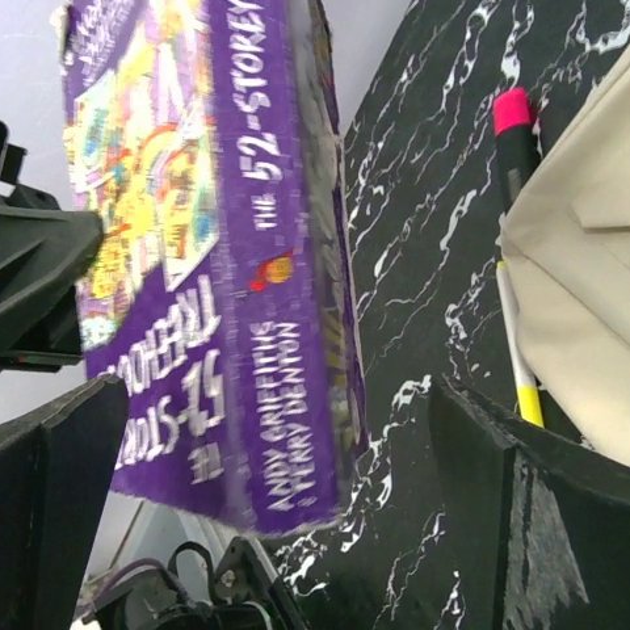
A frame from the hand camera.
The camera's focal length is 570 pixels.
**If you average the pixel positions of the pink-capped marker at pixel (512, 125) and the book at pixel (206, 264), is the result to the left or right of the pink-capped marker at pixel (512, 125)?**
left

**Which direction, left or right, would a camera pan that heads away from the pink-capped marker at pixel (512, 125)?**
left

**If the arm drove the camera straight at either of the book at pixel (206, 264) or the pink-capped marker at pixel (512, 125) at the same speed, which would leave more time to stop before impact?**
the pink-capped marker

